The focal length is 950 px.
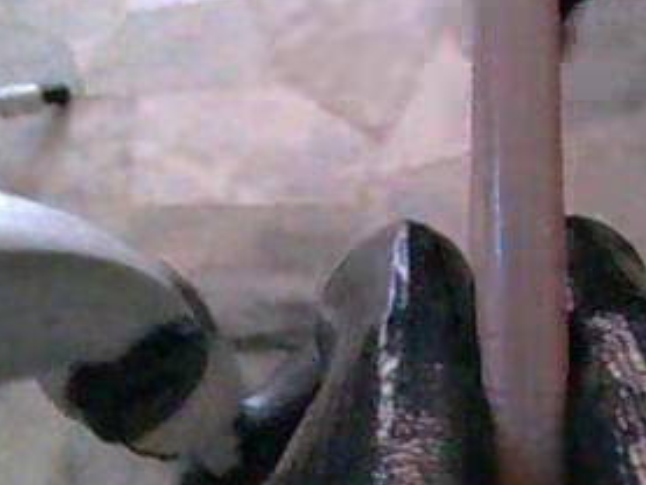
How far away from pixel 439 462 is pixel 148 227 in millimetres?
923

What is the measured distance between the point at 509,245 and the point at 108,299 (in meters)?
0.40

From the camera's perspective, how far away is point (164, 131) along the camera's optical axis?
100.5 centimetres

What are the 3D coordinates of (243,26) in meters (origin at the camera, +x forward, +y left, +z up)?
(1.027, 0.085, 0.233)

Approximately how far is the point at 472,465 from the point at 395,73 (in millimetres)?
892

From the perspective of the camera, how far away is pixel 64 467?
0.89m

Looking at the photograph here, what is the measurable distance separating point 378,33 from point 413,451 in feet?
3.04

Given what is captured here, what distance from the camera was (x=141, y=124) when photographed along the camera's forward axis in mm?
1021

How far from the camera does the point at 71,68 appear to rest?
3.569ft

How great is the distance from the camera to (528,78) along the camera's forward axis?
0.260ft

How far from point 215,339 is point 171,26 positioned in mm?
601

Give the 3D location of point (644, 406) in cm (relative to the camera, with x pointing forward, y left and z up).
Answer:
(6.2, -2.2, -1.1)

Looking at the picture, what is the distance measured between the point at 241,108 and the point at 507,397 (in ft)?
3.06

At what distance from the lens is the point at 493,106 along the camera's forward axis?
3.12 inches

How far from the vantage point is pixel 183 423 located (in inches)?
21.27

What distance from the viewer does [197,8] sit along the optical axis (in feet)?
3.48

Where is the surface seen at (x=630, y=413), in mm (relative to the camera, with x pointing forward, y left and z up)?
(62, -21, -12)

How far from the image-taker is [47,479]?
0.90 meters
